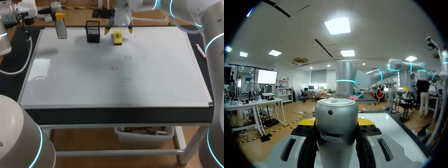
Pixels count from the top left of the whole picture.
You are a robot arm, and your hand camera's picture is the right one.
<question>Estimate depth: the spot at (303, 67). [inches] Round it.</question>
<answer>about 187 inches</answer>
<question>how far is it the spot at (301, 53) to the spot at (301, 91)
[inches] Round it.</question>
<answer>about 120 inches</answer>
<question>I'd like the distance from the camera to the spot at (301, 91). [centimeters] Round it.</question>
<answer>about 512 centimeters</answer>
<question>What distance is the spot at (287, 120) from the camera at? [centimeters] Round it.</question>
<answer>about 174 centimeters</answer>
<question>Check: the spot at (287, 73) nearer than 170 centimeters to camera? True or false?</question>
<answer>false</answer>
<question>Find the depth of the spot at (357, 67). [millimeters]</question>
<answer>about 5086 millimeters</answer>
